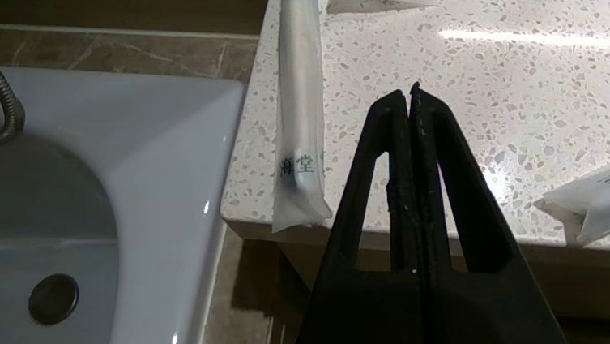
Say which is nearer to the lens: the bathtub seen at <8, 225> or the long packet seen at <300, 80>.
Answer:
The long packet is nearer.
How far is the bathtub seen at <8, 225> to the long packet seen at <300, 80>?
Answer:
I get 81.9 centimetres.
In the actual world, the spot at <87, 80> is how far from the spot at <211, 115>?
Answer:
That's roughly 15.8 centimetres.
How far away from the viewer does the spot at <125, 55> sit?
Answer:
65.4 centimetres, roughly.
